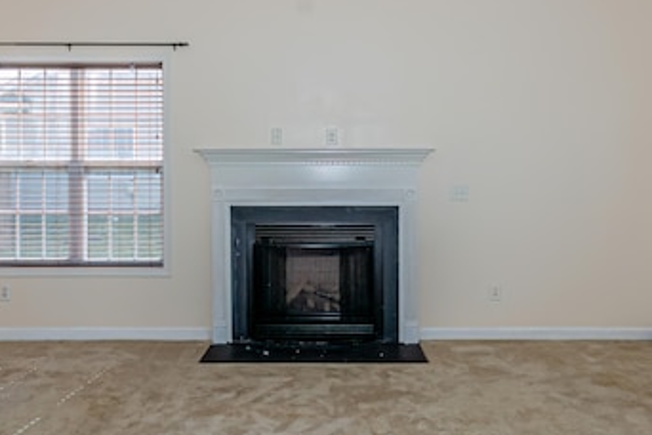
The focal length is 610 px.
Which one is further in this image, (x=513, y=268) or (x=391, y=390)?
(x=513, y=268)

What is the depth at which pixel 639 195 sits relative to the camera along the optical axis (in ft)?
13.9

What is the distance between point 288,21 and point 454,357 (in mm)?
2583

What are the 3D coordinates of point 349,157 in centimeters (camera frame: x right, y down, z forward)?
(18, -43, 424)

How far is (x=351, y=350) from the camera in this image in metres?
4.21

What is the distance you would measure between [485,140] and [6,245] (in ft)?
11.6

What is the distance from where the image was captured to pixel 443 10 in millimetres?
4190

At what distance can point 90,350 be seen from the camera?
14.4 feet

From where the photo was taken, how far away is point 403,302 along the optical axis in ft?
14.1

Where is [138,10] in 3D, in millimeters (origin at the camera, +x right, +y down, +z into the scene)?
(-1337, -1492, 4353)

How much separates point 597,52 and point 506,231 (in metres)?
1.45

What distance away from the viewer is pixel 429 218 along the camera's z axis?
4354 mm

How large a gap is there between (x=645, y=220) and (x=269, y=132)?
2.79 metres

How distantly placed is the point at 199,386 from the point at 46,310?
1599 mm

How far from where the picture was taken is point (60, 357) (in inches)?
167

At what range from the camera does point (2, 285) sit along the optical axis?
15.1 ft

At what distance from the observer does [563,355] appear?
4014mm

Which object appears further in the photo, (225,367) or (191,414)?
(225,367)

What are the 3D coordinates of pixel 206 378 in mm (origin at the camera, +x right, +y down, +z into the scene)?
(-692, 940, 3810)

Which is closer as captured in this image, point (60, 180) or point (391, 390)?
point (391, 390)

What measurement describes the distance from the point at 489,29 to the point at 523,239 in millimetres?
1535
